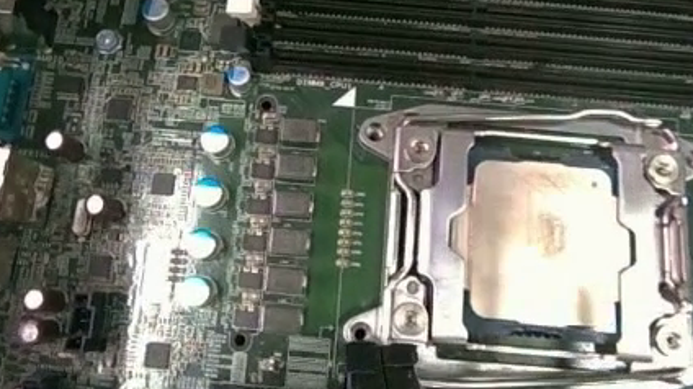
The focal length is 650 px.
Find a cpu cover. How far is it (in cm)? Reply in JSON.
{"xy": [427, 232], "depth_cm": 17.6}
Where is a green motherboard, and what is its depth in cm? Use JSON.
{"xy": [146, 216], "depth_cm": 18.1}
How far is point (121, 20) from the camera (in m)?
0.197
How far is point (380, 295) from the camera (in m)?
0.176
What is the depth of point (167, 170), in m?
0.185
